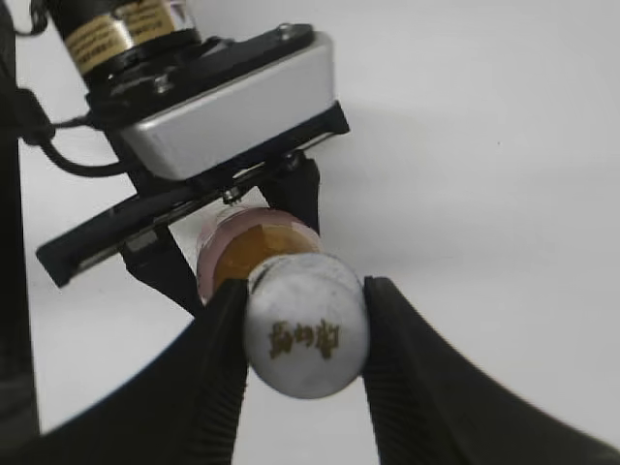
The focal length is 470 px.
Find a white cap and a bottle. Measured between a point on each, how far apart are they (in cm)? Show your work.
White cap: at (307, 337), depth ≈ 9.6 cm
Bottle: at (254, 245), depth ≈ 18.8 cm
Gap across the image ≈ 2.5 cm
Depth gap = 18.8 - 9.6 = 9.2 cm
Distance = √(gap across the image² + depth gap²) = √(2.5² + 9.2²) = 9.5 cm
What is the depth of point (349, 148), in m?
0.39
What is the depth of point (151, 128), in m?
0.14
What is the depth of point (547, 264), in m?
0.43
